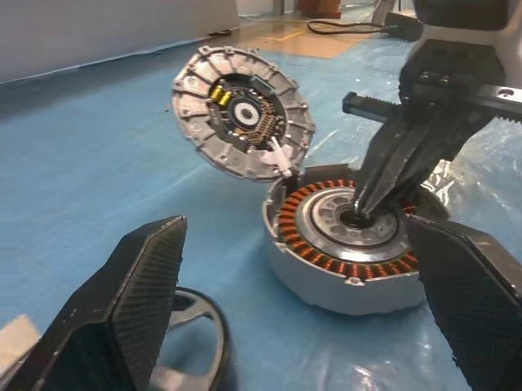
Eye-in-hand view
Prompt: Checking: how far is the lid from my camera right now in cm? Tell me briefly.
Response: Around 19.8 centimeters.

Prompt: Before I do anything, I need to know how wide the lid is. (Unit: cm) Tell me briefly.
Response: About 8.8 centimeters.

